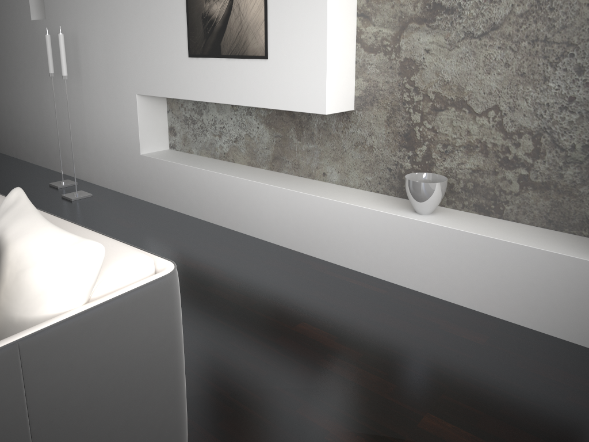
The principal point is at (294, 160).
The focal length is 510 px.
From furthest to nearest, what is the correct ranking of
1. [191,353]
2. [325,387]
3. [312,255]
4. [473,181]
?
[312,255], [473,181], [191,353], [325,387]

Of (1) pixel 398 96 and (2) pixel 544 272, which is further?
(1) pixel 398 96

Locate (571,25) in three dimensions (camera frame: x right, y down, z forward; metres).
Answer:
(1.22, -0.59, 2.23)

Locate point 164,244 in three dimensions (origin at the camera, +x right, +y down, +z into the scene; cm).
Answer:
(-83, 54, 325)

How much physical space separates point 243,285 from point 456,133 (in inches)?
54.6

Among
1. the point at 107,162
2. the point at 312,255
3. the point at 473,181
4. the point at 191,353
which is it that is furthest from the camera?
the point at 107,162

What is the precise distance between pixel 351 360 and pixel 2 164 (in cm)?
481

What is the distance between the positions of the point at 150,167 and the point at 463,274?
8.43 ft

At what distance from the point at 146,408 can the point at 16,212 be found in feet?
2.07

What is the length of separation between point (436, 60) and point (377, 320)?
135 cm

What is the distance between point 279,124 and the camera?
11.3 feet

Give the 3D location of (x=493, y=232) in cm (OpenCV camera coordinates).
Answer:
(94, 34, 240)

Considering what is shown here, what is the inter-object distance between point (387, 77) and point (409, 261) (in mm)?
1016

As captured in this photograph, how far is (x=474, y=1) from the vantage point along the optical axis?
8.12 feet

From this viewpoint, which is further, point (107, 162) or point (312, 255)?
point (107, 162)

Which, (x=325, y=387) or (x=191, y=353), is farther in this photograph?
(x=191, y=353)

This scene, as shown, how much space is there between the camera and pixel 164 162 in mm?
3897

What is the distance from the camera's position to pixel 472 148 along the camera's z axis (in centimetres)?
261

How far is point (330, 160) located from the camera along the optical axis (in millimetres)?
3215

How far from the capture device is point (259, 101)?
314cm

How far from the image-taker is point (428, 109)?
8.94 feet

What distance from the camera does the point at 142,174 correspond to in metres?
4.12

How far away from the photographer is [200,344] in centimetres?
217
